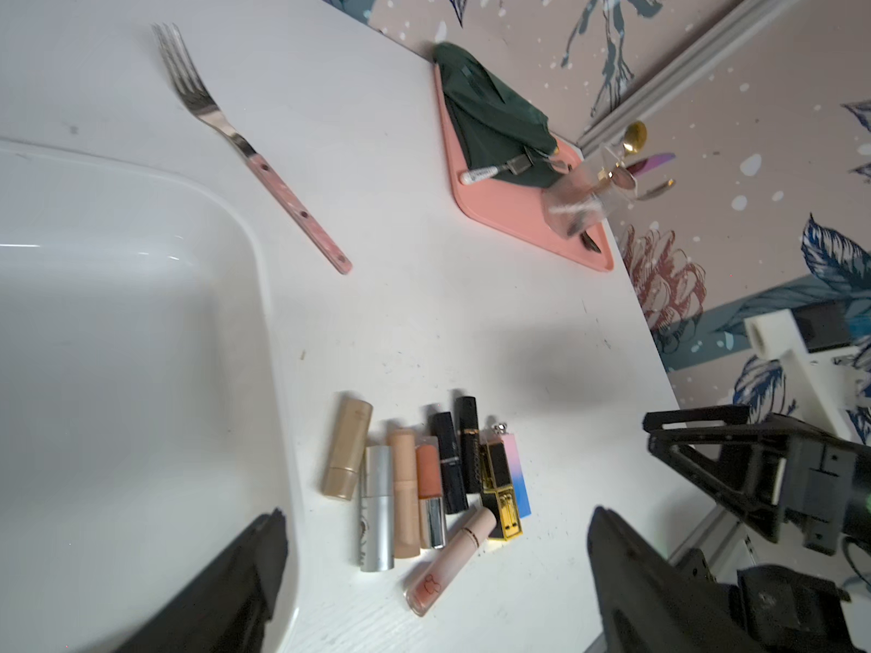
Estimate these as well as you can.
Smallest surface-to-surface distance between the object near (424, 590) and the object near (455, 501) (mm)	11
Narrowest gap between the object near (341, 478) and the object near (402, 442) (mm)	23
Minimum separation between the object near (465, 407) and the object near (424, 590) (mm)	12
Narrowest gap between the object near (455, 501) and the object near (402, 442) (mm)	28
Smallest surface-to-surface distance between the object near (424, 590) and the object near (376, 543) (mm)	26
